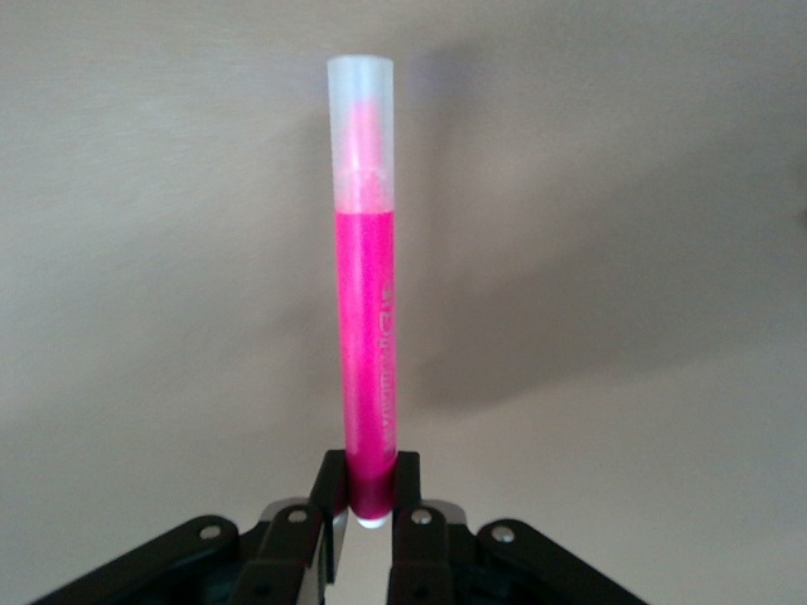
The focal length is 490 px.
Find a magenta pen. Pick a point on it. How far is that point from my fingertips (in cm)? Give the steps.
Where the fingertips would meet: pixel (374, 482), depth ≈ 16.4 cm
Magenta pen: pixel (359, 78), depth ≈ 11.4 cm
Ahead = object depth - fingertip depth = 11.4 - 16.4 = -5.0 cm
Right of the fingertips ≈ 0.0 cm
Down from the fingertips ≈ -11.3 cm
Distance = √(ahead² + right² + down²) = √((-5.0)² + 0.0² + (-11.3)²) = 12.4 cm
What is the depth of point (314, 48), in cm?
14.8
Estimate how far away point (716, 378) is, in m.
0.194
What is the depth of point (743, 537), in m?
0.229
